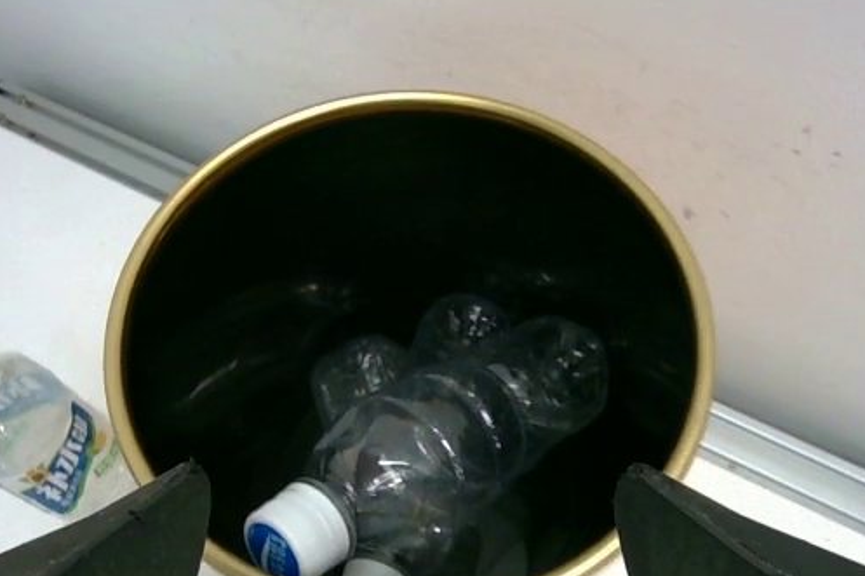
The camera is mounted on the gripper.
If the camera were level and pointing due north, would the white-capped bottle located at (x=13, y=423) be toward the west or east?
West.
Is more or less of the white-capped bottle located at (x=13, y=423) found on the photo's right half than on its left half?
Less.
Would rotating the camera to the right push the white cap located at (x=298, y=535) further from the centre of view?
Yes.
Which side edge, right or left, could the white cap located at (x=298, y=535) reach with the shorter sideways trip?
Left.
